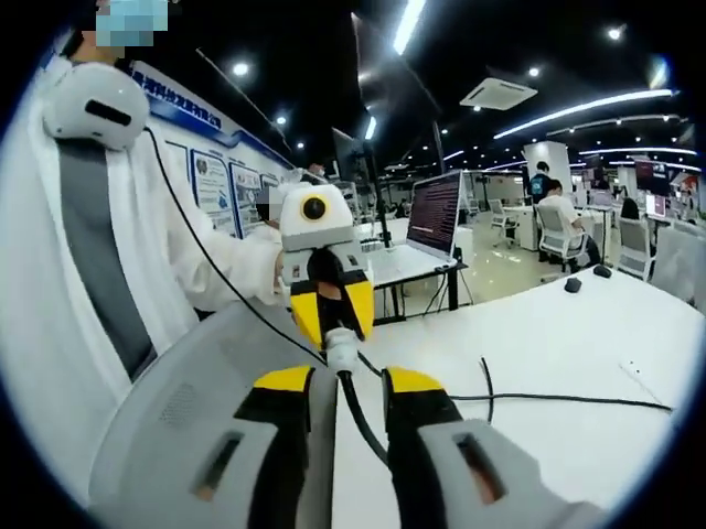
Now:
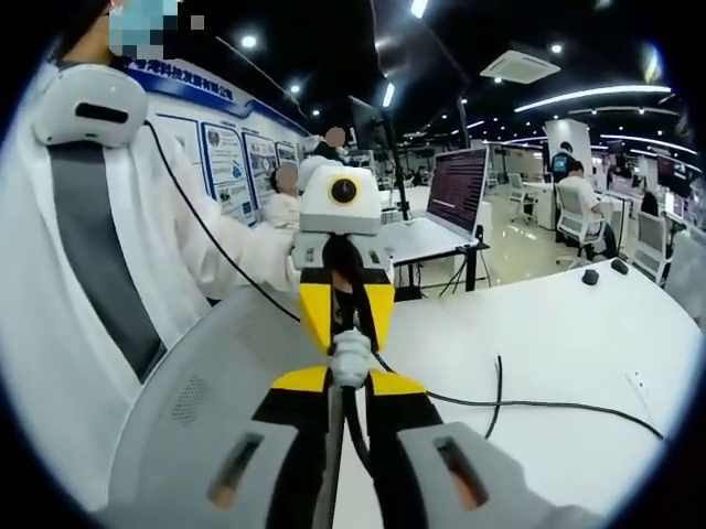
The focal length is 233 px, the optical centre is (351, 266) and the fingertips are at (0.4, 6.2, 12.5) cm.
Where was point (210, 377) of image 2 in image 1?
[199, 384]
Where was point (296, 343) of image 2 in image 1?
[282, 358]
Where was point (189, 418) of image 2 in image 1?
[176, 420]
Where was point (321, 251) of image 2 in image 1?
[306, 266]
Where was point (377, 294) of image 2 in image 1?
[358, 293]
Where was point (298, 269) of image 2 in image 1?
[287, 285]
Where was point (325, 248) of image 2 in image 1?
[309, 262]
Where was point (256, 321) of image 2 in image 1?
[244, 334]
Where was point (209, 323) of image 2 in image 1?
[198, 334]
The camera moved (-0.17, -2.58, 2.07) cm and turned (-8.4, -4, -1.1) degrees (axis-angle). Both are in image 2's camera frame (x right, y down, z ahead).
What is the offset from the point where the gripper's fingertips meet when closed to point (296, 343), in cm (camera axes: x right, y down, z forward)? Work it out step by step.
Match in image 1: (282, 358)
Lens distortion: too large to triangulate
Depth by eye ≈ 35.3 cm
Right of the camera ≈ -9.0 cm
Down from the camera ≈ 12.4 cm
From the fingertips = (right, down, depth) - fingertips = (-9.0, 12.4, 35.3) - (0.4, 6.2, 12.5) = (-9.4, 6.2, 22.8) cm
Between the fingers? no
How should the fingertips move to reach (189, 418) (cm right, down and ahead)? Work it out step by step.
Match in image 1: (176, 420)
Lens distortion: noticeable, but triangulation still works here
With the camera's turn undone = (176, 420) rotated by (8.4, 4, 1.1) degrees = (210, 367)
Shift in y = 367 - 418 = -51 px
Pixels from centre = 367 - 266 = 101 px
Depth = (focal length * move down - pixels from centre * move ahead) / shift = (233 * (-2.58) - 101 * 2.07) / (-51) = (-601.14 - 209.07) / (-51) = -810.21 / (-51) = 15.9 cm
Right of the camera ≈ -17.1 cm
Down from the camera ≈ 16.0 cm
From the fingertips = (right, down, depth) - fingertips = (-17.1, 16.0, 15.9) - (0.4, 6.2, 12.5) = (-17.5, 9.8, 3.4) cm
Between the fingers? no
